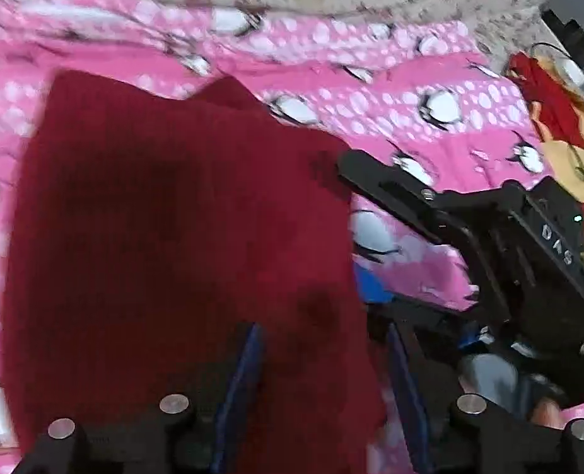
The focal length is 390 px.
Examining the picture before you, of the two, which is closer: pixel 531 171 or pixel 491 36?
pixel 531 171

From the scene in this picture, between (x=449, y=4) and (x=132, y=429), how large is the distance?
548 millimetres

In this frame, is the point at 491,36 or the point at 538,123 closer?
the point at 538,123

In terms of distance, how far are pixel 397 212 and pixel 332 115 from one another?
23.9 cm

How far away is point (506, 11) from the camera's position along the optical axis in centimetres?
50.9

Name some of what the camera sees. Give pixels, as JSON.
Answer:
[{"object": "dark red garment", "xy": [176, 286]}]

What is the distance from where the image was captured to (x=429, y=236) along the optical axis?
15.0cm

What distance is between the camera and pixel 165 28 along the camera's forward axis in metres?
0.278

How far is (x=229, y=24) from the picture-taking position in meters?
0.309

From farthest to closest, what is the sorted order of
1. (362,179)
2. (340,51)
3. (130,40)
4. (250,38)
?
(340,51)
(250,38)
(130,40)
(362,179)

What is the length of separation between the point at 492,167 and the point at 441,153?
0.066 meters

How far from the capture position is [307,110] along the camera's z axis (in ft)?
1.149

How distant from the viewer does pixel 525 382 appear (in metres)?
0.148

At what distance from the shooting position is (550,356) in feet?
0.464

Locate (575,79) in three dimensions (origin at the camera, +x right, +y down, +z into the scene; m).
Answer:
(0.546, -0.311, 0.562)

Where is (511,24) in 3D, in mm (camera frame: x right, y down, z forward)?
(377, -376, 525)

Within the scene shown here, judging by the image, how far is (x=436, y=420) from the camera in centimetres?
7.4

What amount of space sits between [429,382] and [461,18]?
534 millimetres
